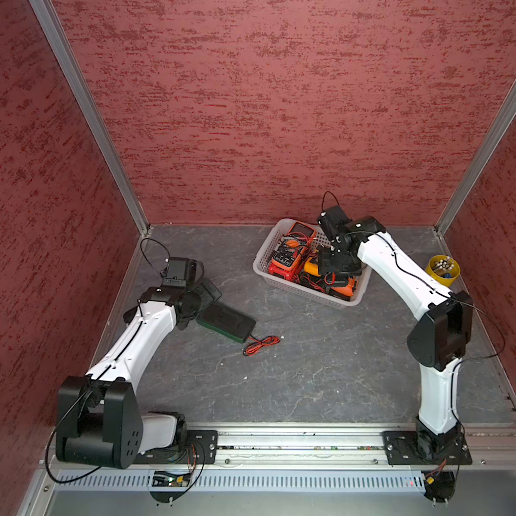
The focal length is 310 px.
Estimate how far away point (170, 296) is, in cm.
60.2
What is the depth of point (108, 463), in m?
0.416
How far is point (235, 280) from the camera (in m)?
1.073
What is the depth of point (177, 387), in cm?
84.9
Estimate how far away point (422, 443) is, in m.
0.665
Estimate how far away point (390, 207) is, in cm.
119.6
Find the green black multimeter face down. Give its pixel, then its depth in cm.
(237, 326), 92.8 cm
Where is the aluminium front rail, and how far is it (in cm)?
(239, 447), 76.7 cm
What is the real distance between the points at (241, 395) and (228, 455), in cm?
13.7
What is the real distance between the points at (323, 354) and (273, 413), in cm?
21.2
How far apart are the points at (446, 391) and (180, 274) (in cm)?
57.7
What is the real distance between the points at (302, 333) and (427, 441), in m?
0.409
